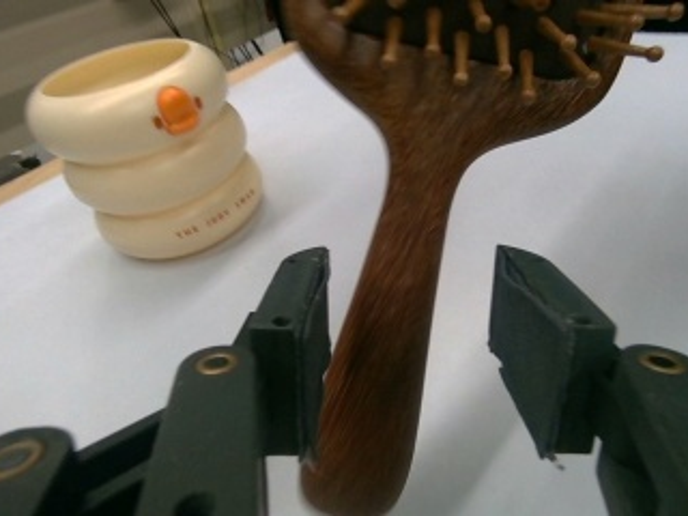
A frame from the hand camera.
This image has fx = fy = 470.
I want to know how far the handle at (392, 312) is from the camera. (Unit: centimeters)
about 9.3 centimeters
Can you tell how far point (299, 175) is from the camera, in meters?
about 0.330 meters
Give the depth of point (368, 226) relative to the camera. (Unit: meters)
about 0.272 meters
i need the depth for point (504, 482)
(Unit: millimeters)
about 155 millimeters
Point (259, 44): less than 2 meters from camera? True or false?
true
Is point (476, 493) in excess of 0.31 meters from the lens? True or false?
false
